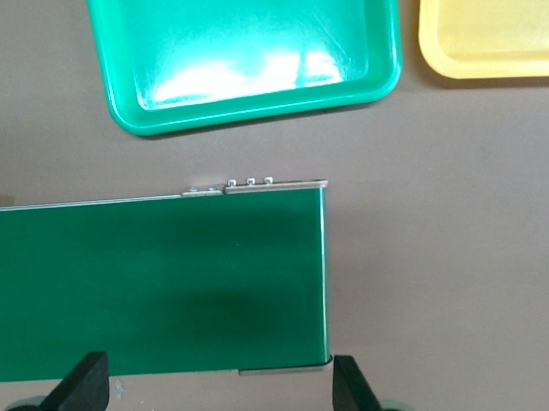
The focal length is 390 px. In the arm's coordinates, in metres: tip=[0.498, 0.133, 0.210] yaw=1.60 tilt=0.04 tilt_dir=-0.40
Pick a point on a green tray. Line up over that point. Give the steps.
Green tray: pixel (194, 55)
Spot straight below the gripper: (237, 271)
Offset right in the image ~ -0.037 m
Offset up in the image ~ 0.182 m
Image right, in the arm's axes = (cos(yaw), sin(yaw)) = (cos(1.60), sin(1.60)) = (-0.029, 1.000)
Image up, in the arm's axes = (-sin(yaw), cos(yaw)) = (-1.000, -0.029)
Move = offset right * image right + offset up * image up = -0.037 * (-0.029, 1.000) + 0.182 * (-1.000, -0.029) = (-0.181, -0.042) m
Target = tip + move = (0.498, 0.133) + (-0.181, -0.042) = (0.317, 0.091) m
Length of the move = sqrt((-0.181)**2 + (-0.042)**2) = 0.186 m
Lined up to begin with (within 0.02 m)? 0.186 >= 0.02, so no
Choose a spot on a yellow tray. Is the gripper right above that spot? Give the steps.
Yellow tray: pixel (479, 31)
Spot straight below the gripper: (237, 271)
Offset right in the image ~ 0.214 m
Offset up in the image ~ 0.199 m
Image right, in the arm's axes = (cos(yaw), sin(yaw)) = (cos(1.60), sin(1.60)) = (-0.029, 1.000)
Image up, in the arm's axes = (-sin(yaw), cos(yaw)) = (-1.000, -0.029)
Move = offset right * image right + offset up * image up = 0.214 * (-0.029, 1.000) + 0.199 * (-1.000, -0.029) = (-0.205, 0.208) m
Target = tip + move = (0.498, 0.133) + (-0.205, 0.208) = (0.293, 0.341) m
Length of the move = sqrt((-0.205)**2 + 0.208**2) = 0.292 m
Lined up (within 0.02 m)? 0.292 >= 0.02, so no
